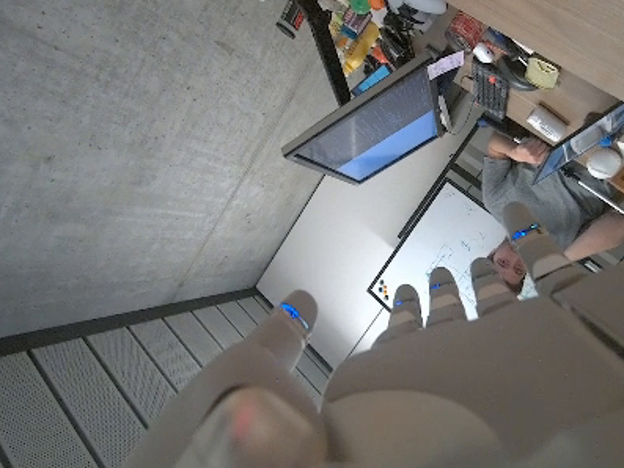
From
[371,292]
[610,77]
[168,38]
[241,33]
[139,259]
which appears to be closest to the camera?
[610,77]

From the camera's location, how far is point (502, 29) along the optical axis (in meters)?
0.453

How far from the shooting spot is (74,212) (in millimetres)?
1346

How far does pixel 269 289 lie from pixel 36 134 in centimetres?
184.3

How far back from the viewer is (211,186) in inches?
69.89

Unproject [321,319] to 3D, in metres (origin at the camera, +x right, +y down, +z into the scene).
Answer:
(0.083, 0.576, 2.561)

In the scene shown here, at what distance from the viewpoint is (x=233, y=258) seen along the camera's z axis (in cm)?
232.9

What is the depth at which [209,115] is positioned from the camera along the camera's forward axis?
4.971ft

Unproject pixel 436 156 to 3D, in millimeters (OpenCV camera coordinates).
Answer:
(816, -467, 2182)

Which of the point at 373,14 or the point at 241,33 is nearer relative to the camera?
the point at 373,14

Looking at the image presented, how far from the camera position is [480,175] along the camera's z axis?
1883 mm

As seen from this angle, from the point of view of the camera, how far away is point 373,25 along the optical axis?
1.279 meters

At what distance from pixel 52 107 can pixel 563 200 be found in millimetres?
1768

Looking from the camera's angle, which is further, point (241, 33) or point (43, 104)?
point (241, 33)

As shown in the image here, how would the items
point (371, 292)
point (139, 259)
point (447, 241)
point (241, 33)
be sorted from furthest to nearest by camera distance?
1. point (371, 292)
2. point (447, 241)
3. point (139, 259)
4. point (241, 33)

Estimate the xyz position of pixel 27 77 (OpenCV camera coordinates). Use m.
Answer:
(-0.734, -0.377, 1.021)

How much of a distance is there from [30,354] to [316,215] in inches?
65.78

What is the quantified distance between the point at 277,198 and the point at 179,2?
48.82 inches

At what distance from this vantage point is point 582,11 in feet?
1.072

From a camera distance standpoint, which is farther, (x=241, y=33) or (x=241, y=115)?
(x=241, y=115)

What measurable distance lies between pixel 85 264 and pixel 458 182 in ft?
5.997

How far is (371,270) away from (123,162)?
61.88 inches

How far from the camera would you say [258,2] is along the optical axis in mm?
1363
